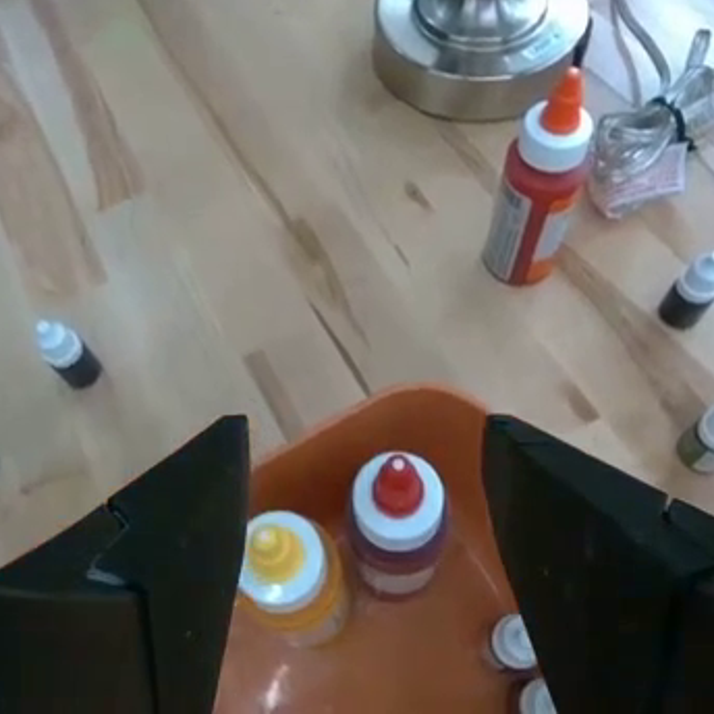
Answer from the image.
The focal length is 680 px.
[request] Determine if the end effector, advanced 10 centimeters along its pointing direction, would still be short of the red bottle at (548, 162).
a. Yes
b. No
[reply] a. Yes
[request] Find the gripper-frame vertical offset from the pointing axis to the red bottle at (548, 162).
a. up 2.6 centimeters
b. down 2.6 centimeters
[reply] a. up 2.6 centimeters
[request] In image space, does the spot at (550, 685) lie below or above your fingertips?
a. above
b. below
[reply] b. below
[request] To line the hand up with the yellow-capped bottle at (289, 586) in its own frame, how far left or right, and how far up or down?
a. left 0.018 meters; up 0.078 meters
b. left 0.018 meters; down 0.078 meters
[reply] b. left 0.018 meters; down 0.078 meters
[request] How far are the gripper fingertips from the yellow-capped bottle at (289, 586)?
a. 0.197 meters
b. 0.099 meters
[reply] b. 0.099 meters
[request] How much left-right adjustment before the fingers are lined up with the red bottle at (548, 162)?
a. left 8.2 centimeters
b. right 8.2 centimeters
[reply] b. right 8.2 centimeters
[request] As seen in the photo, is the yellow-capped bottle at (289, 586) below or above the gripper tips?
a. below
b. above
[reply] a. below
